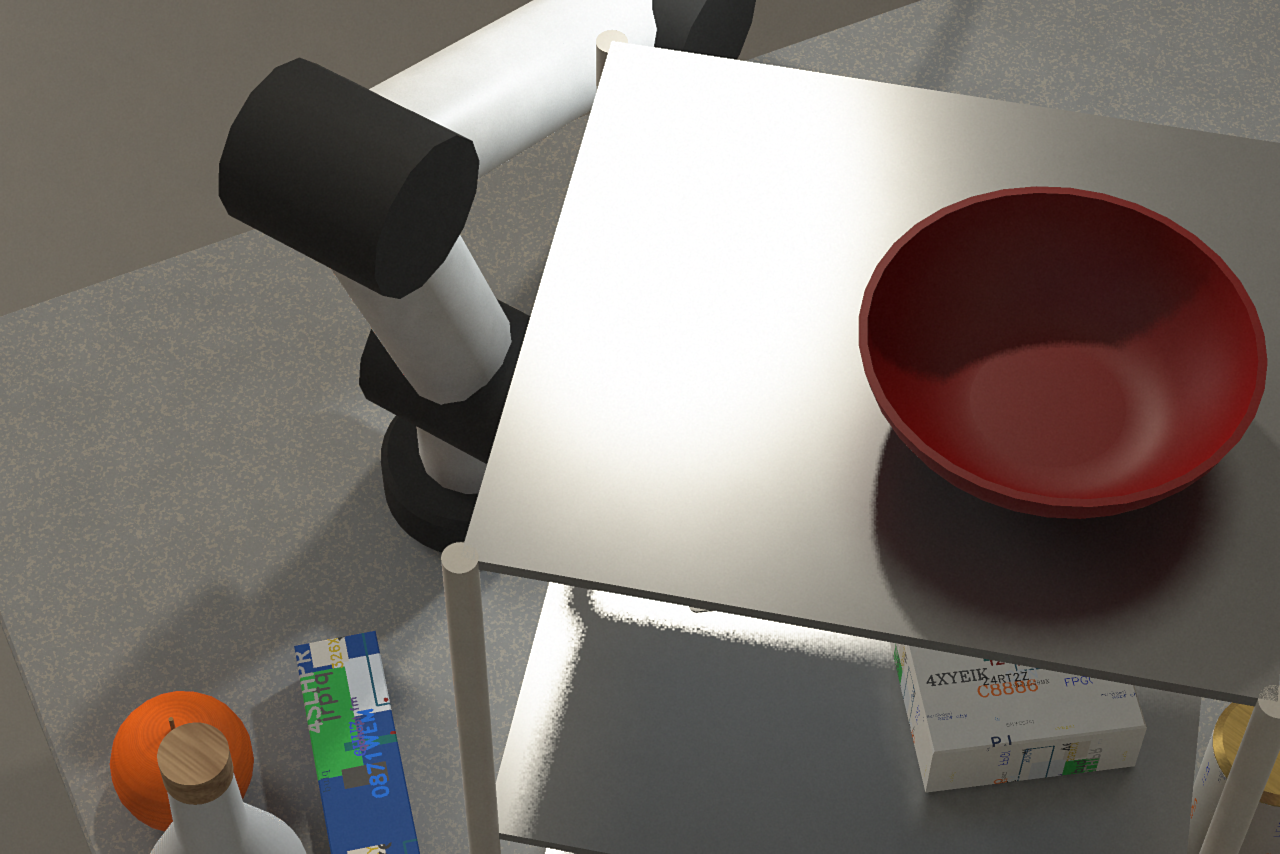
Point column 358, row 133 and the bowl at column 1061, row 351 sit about 0.42 m from each other.
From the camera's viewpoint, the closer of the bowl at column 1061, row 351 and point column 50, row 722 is the bowl at column 1061, row 351.
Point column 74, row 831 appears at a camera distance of 2.25 m.
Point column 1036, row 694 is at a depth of 1.01 m.
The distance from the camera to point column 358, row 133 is 1.21 m.
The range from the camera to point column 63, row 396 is 1.61 m.
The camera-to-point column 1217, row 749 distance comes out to 1.33 m.
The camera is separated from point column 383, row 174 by 1.20 m.
